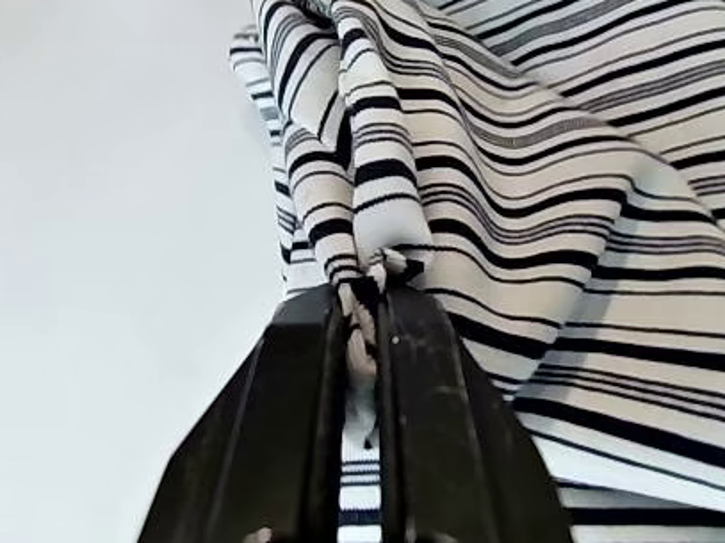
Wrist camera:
- range point (519, 364) to point (700, 127) (cm): 10.5
- point (700, 127) compared to point (706, 447), nearer: point (706, 447)
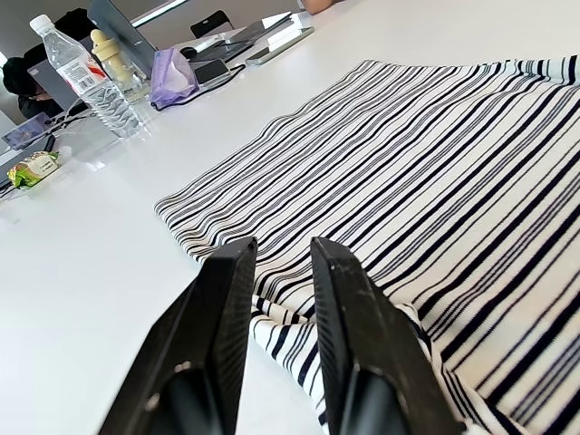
- range point (484, 89) to point (485, 197) (cm): 12.8
- point (38, 185) compared to point (485, 197), nearer: point (485, 197)
